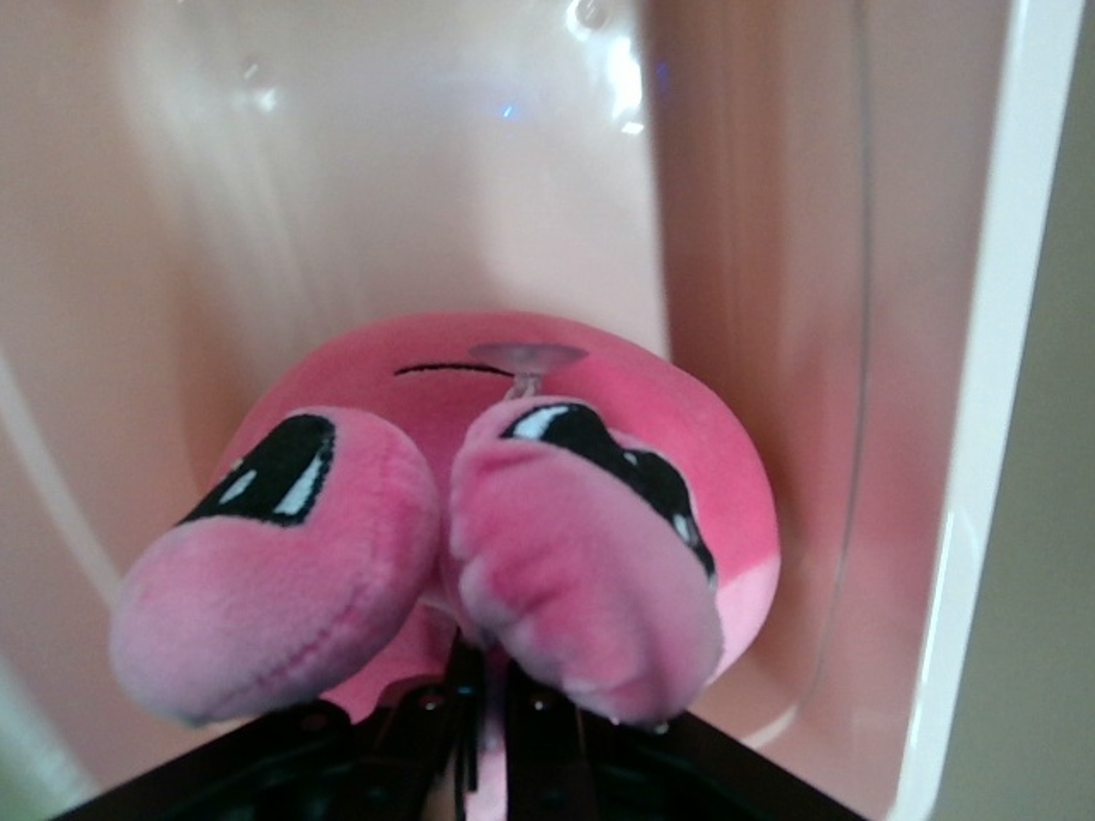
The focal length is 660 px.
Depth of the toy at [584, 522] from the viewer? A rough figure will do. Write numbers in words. Ten centimetres
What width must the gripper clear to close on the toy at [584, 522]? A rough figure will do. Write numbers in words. Nine centimetres
